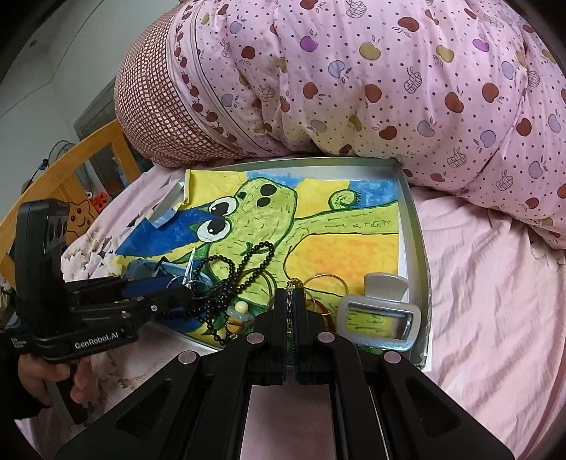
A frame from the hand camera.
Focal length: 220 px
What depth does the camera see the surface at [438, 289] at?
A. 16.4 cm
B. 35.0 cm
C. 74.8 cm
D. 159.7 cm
A
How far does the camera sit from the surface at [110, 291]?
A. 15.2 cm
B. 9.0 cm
A
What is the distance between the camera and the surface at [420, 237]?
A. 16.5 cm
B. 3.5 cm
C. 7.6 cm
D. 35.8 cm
A
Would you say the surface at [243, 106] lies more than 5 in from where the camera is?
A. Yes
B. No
A
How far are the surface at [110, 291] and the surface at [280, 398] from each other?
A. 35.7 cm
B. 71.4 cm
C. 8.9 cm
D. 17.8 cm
D
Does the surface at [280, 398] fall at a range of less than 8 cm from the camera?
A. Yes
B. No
B
